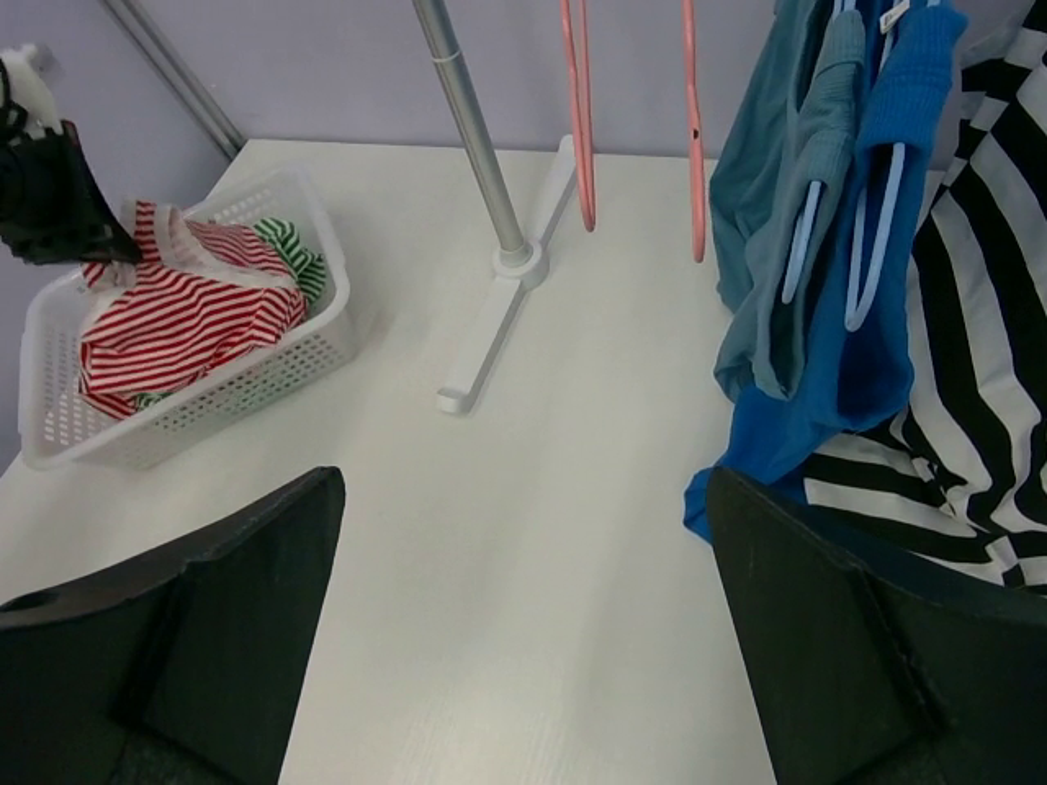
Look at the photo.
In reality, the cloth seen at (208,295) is 19.1 centimeters wide.
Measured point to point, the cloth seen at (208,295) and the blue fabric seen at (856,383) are 53.6 centimeters apart.
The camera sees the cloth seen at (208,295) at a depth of 58.4 centimeters.
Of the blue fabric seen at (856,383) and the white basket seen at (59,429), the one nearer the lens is the blue fabric.
